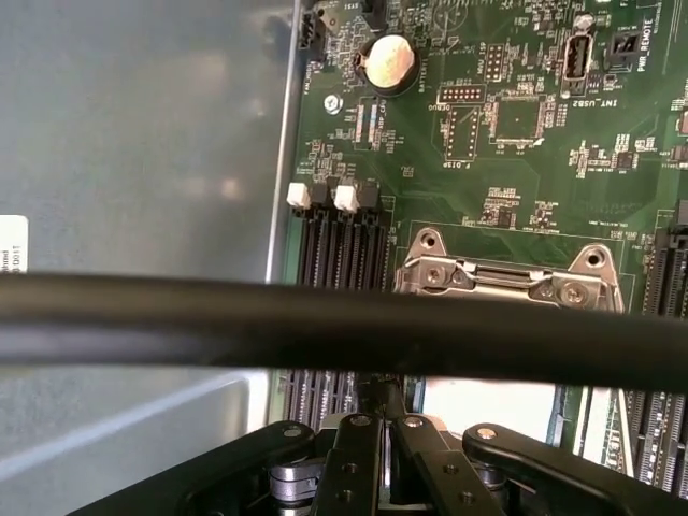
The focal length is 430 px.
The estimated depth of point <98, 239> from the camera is 10.9 centimetres.
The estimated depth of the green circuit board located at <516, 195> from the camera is 14.9 centimetres.
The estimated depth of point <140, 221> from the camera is 12.0 centimetres.
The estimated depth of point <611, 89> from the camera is 13.7 centimetres.
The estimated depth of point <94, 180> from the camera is 10.6 centimetres.
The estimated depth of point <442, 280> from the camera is 15.3 centimetres.
